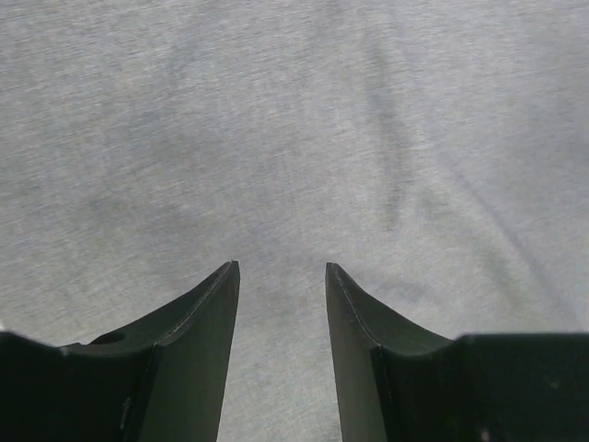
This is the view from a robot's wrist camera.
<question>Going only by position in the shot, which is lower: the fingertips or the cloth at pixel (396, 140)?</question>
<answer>the fingertips</answer>
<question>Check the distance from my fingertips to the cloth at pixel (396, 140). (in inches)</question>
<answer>6.0</answer>
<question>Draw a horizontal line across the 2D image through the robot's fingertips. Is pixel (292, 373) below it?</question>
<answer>yes</answer>
